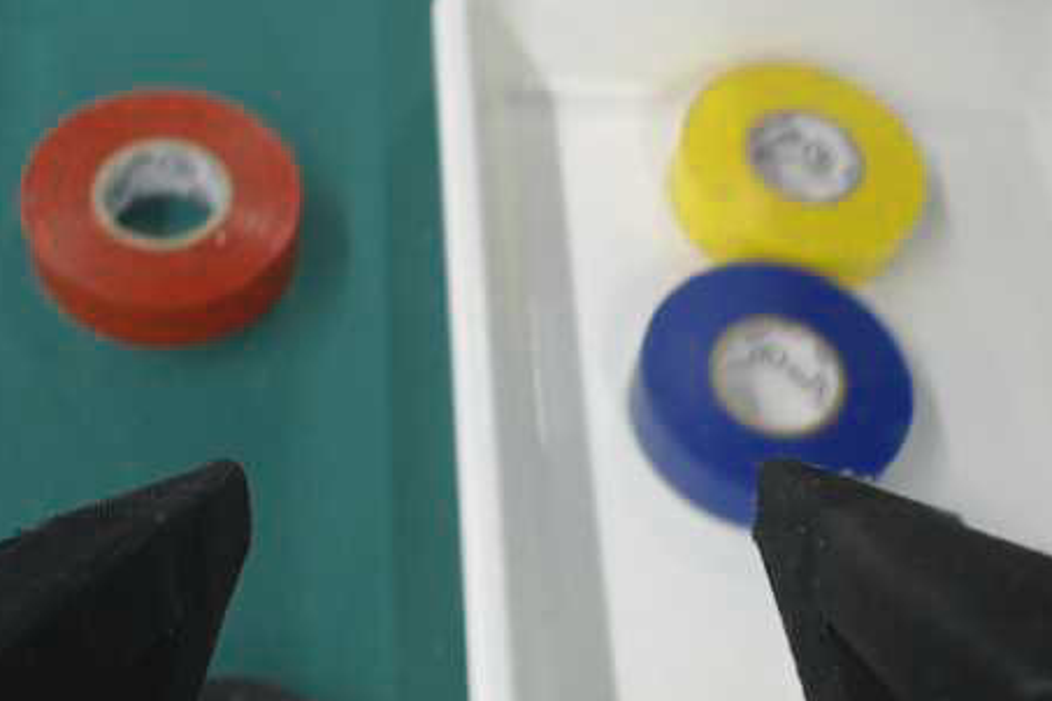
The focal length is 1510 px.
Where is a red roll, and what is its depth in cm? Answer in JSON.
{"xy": [140, 286], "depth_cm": 37.8}
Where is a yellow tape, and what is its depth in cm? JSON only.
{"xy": [797, 168], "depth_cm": 44.7}
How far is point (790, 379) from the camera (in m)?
0.405
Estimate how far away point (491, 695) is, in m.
0.316
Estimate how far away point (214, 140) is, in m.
0.405
